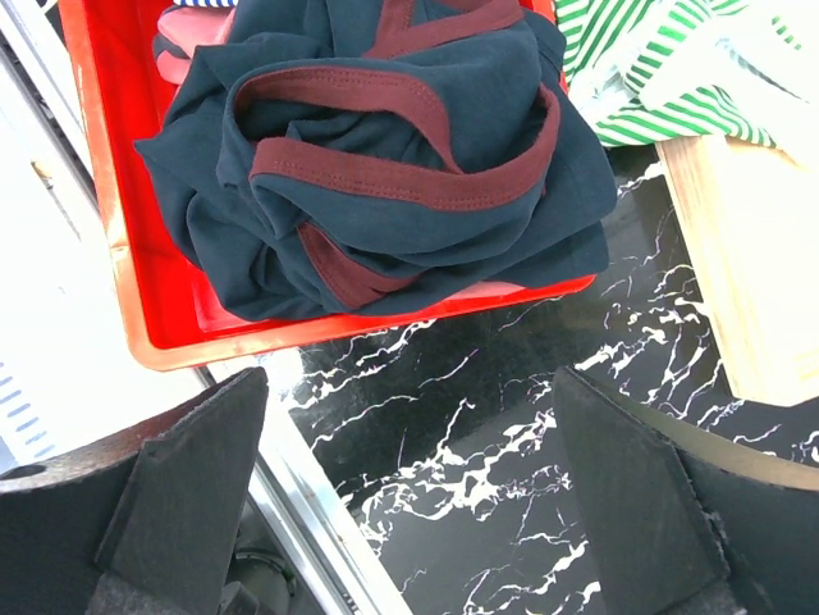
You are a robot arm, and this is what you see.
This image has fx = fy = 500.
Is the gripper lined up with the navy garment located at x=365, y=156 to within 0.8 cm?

no

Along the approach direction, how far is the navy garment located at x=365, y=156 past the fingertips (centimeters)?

about 11.1 cm

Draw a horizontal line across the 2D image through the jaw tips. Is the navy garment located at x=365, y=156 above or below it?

above

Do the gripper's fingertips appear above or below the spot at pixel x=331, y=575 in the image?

above

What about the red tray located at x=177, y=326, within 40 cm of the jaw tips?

yes

